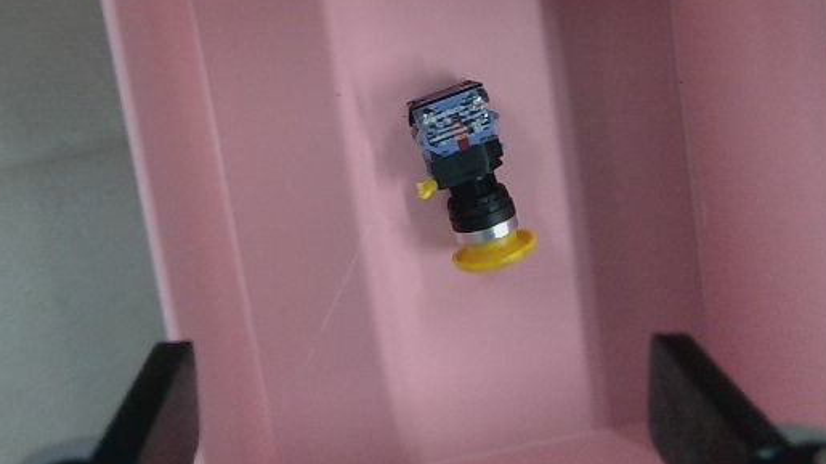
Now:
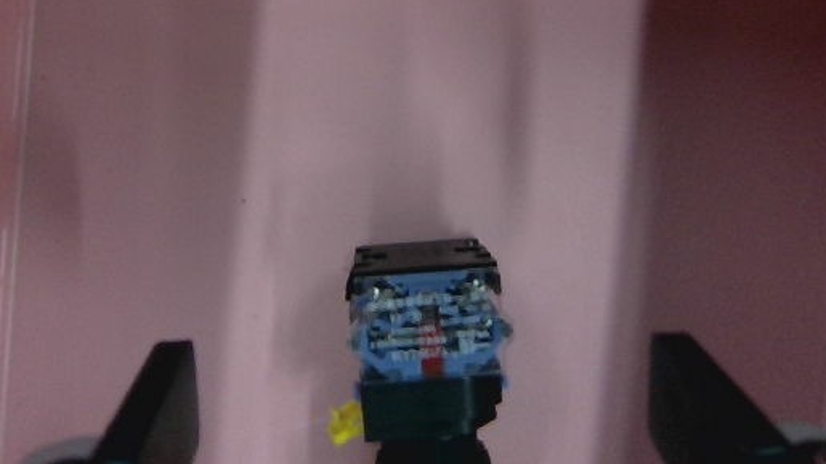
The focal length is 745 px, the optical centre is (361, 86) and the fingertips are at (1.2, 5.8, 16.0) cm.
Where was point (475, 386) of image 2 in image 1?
[487, 147]
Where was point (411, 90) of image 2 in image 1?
[415, 11]
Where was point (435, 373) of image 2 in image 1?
[465, 146]
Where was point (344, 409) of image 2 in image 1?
[424, 183]
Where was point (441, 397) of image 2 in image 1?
[472, 157]
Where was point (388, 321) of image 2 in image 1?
[435, 127]
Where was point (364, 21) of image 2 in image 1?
out of view
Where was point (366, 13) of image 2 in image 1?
out of view
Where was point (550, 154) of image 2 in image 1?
[499, 24]
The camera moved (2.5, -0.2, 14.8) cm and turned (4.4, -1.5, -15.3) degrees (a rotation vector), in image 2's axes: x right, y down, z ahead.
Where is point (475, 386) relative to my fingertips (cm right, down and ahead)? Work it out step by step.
Match in image 1: (487, 147)
Lens distortion: small
With the camera's turn undone = (487, 147) rotated by (-4.4, 1.5, 15.3) degrees = (480, 239)
Disparity in y = 239 − 386 = -147 px
Pixels from centre = 239 − 86 = 153 px
Depth = (focal length × move down − pixels from centre × move ahead) / disparity = (745 × (-0.2) − 153 × 14.8) / (-147) = (-149 − 2264.4) / (-147) = -2413.4 / (-147) = 16.4 cm
Right of the camera = (x − centre x) × depth / focal length = (475 − 361) × 16.4 / 745 = 2.5 cm
Down from the camera = (y − centre y) × depth / focal length = (386 − 86) × 16.4 / 745 = 6.6 cm
Offset = (right, down, depth) − fingertips = (2.5, 6.6, 16.4) − (1.2, 5.8, 16.0) = (1.3, 0.8, 0.4) cm
Would the fingertips close on that exact spot? yes
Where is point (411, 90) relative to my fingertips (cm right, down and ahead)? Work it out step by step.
Match in image 1: (415, 11)
Lens distortion: small
With the camera's turn undone = (415, 11) rotated by (-4.4, 1.5, 15.3) degrees = (444, 87)
Disparity in x = 444 − 411 = 33 px
Pixels from centre = 444 − 361 = 83 px
Depth = (focal length × move right − pixels from centre × move ahead) / disparity = (745 × 2.5 − 83 × 14.8) / 33 = (1862.5 − 1228.4) / 33 = 634.1 / 33 = 19.2 cm
Right of the camera = (x − centre x) × depth / focal length = (411 − 361) × 19.2 / 745 = 1.3 cm
Down from the camera = (y − centre y) × depth / focal length = (90 − 86) × 19.2 / 745 = 0.1 cm
Offset = (right, down, depth) − fingertips = (1.3, 0.1, 19.2) − (1.2, 5.8, 16.0) = (0.1, -5.7, 3.2) cm
Would the fingertips close on that exact spot? no
